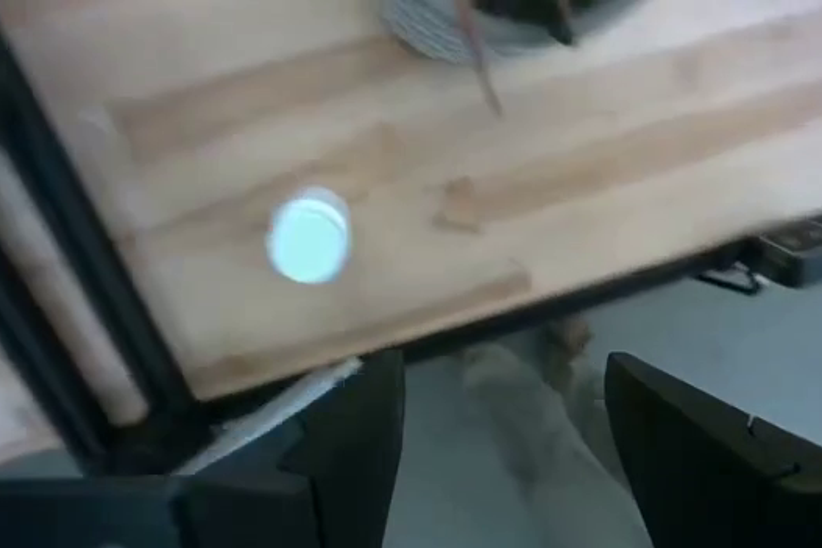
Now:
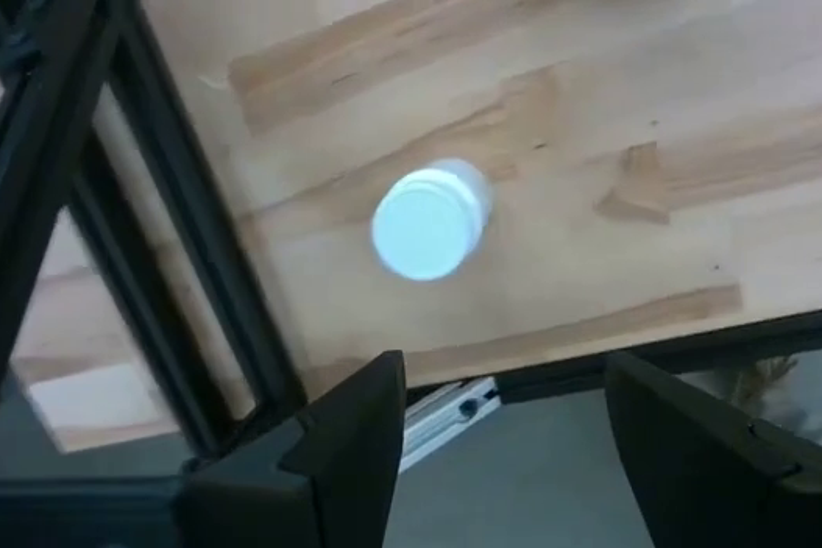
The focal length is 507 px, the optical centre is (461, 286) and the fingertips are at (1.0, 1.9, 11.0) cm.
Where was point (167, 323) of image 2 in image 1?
[45, 341]
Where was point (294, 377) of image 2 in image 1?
[181, 379]
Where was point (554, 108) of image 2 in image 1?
[396, 151]
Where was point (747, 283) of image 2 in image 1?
[536, 271]
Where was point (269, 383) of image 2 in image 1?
[162, 387]
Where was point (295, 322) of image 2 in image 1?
[180, 328]
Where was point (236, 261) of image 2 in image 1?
[120, 277]
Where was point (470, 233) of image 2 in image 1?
[342, 248]
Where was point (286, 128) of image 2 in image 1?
[168, 163]
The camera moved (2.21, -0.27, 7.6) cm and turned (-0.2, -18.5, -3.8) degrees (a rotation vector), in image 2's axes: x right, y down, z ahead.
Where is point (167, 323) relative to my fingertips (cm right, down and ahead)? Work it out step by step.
Match in image 1: (45, 341)
Lens distortion: small
Corrected for the turn = (45, 341) rotated by (0.2, 18.5, 3.8) degrees = (266, 312)
Shift in x = 266 - 167 = 99 px
Pixels from centre = 266 - 461 = -195 px
Depth = (focal length * move right - pixels from centre * move ahead) / shift = (507 * 2.21 - (-195) * 7.6) / 99 = (1120.47 - (-1482)) / 99 = 2602.47 / 99 = 26.3 cm
Right of the camera: about -15.4 cm
Down from the camera: about 2.0 cm
From the fingertips = (right, down, depth) - fingertips = (-15.4, 2.0, 26.3) - (1.0, 1.9, 11.0) = (-16.4, 0.1, 15.3) cm
Is that point where the fingertips would close? no
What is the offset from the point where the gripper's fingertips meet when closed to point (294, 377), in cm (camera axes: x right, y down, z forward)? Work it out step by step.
Match in image 1: (181, 379)
Lens distortion: small
Corrected for the turn = (181, 379) rotated by (0.2, 18.5, 3.8) degrees = (363, 355)
Shift in x = 363 - 294 = 69 px
Pixels from centre = 363 - 461 = -98 px
Depth = (focal length * move right - pixels from centre * move ahead) / shift = (507 * 2.21 - (-98) * 7.6) / 69 = (1120.47 - (-744.8)) / 69 = 1865.27 / 69 = 27.0 cm
Right of the camera = (x - centre x) * depth / focal length = (294 - 461) * 27.0 / 507 = -8.9 cm
Down from the camera = (y - centre y) * depth / focal length = (377 - 286) * 27.0 / 507 = 4.8 cm
From the fingertips = (right, down, depth) - fingertips = (-8.9, 4.8, 27.0) - (1.0, 1.9, 11.0) = (-9.9, 2.9, 16.0) cm
Is that point where the fingertips would close? no
